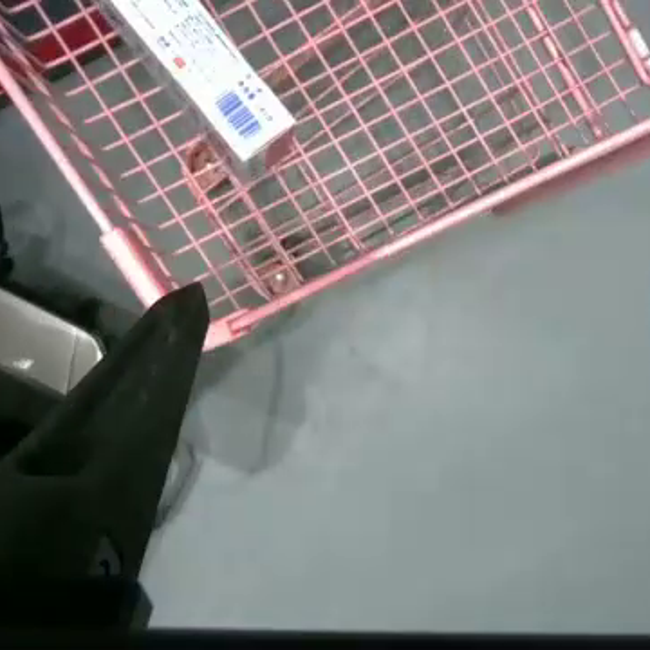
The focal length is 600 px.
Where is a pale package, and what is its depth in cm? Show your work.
Location: (174, 29)
Endpoints: (179, 91), (234, 47)
Size in pixels = sqrt((234 - 179)^2 + (91 - 47)^2) = 70 px
Actual size ≈ 4.3 cm
Depth = focal length * actual size / size in pixels = 600 * 4.3 / 70 = 36.9 cm
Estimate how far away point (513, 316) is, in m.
1.057
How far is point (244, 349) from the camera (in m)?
1.033
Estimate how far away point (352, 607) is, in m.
1.119
